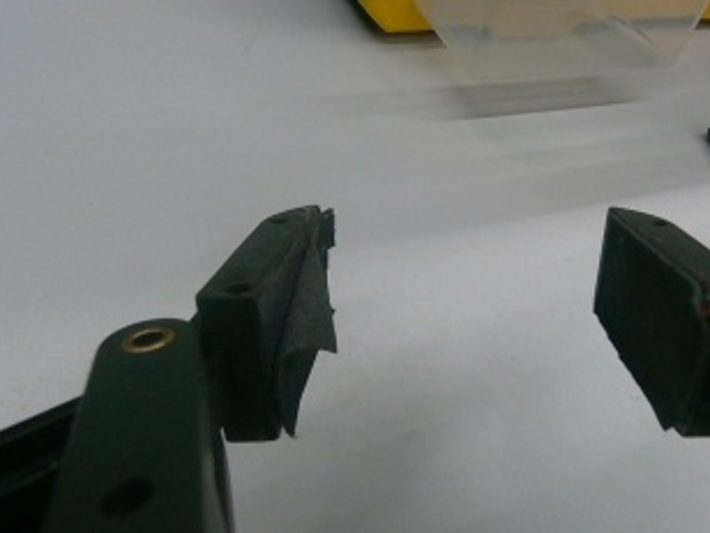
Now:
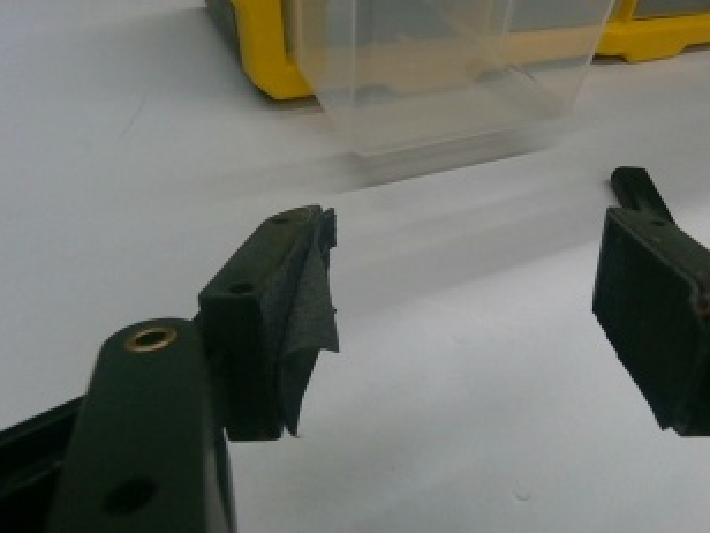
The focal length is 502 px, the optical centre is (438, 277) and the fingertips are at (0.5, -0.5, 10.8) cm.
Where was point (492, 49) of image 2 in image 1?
out of view
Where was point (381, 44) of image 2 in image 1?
out of view
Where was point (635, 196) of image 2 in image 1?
out of view
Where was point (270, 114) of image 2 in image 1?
[379, 46]
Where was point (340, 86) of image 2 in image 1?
[457, 23]
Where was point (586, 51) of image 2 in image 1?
[693, 13]
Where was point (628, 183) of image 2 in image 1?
out of view
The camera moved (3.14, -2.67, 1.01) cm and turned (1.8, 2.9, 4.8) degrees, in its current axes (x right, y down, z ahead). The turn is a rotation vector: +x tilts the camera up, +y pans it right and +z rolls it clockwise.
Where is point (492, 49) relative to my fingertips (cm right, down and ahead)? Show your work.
Match in image 1: out of view, so can't triangulate
Depth by eye ≈ 19.6 cm
Right of the camera = (x - centre x) · depth / focal length = (492 - 438) · 19.6 / 502 = 2.1 cm
Down from the camera = (y - centre y) · depth / focal length = (49 - 277) · 19.6 / 502 = -8.9 cm
Offset = (right, down, depth) - fingertips = (2.1, -8.9, 19.6) - (0.5, -0.5, 10.8) = (1.6, -8.4, 8.8) cm
If I closed now, would that point be between the fingertips? no
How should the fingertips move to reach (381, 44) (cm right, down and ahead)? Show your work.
Match in image 1: out of view, so can't triangulate
Depth by eye ≈ 17.2 cm
Right of the camera = (x - centre x) · depth / focal length = (381 - 438) · 17.2 / 502 = -2.0 cm
Down from the camera = (y - centre y) · depth / focal length = (44 - 277) · 17.2 / 502 = -8.0 cm
Offset = (right, down, depth) - fingertips = (-2.0, -8.0, 17.2) - (0.5, -0.5, 10.8) = (-2.5, -7.5, 6.4) cm
If I closed now, would that point be between the fingertips? no
